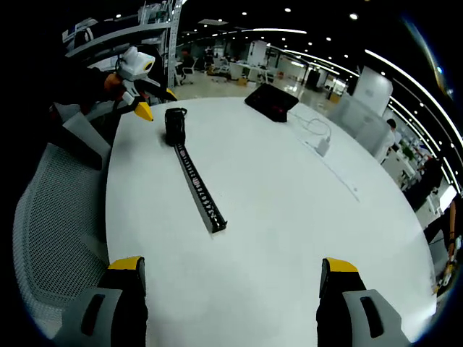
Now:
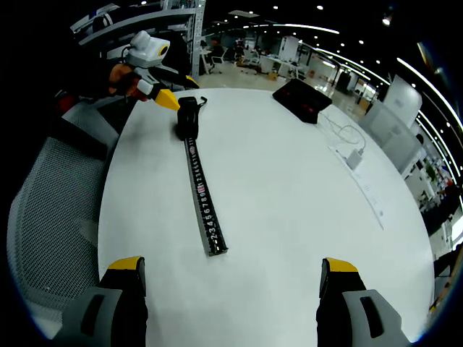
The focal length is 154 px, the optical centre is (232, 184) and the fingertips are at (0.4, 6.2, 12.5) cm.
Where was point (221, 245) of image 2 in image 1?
[221, 221]
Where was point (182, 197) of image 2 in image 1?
[181, 192]
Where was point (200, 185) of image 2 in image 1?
[194, 179]
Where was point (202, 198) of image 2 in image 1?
[199, 189]
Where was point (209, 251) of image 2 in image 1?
[212, 230]
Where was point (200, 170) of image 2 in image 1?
[193, 168]
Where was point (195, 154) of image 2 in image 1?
[186, 156]
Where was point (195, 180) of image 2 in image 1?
[190, 176]
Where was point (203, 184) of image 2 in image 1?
[198, 178]
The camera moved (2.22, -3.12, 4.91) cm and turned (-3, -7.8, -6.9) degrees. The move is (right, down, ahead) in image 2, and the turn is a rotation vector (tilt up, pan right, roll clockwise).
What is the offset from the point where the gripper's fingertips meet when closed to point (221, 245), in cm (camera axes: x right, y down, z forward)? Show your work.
In image 1: (221, 221)
Lens distortion: small
Corrected for the turn = (221, 221) rotated by (3, 7.8, 6.9) degrees = (238, 212)
Disparity in y = 212 - 245 = -33 px
Pixels from centre = 212 - 184 = 28 px
Depth = (focal length * move down - pixels from centre * move ahead) / disparity = (154 * (-3.12) - 28 * 4.91) / (-33) = (-480.48 - 137.48) / (-33) = -617.96 / (-33) = 18.7 cm
Right of the camera ~ -1.4 cm
Down from the camera ~ 7.8 cm
Offset = (right, down, depth) - fingertips = (-1.4, 7.8, 18.7) - (0.4, 6.2, 12.5) = (-1.8, 1.6, 6.2) cm
Between the fingers? no
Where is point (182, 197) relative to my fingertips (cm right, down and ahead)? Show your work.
In image 1: (181, 192)
Lens distortion: small
Corrected for the turn = (181, 192) rotated by (3, 7.8, 6.9) degrees = (203, 179)
Disparity in x = 203 - 182 = 21 px
Pixels from centre = 203 - 232 = -29 px
Depth = (focal length * move right - pixels from centre * move ahead) / disparity = (154 * 2.22 - (-29) * 4.91) / 21 = (341.88 - (-142.39)) / 21 = 484.27 / 21 = 23.1 cm
Right of the camera ~ -7.7 cm
Down from the camera ~ 2.1 cm
Offset = (right, down, depth) - fingertips = (-7.7, 2.1, 23.1) - (0.4, 6.2, 12.5) = (-8.1, -4.1, 10.6) cm
Between the fingers? no
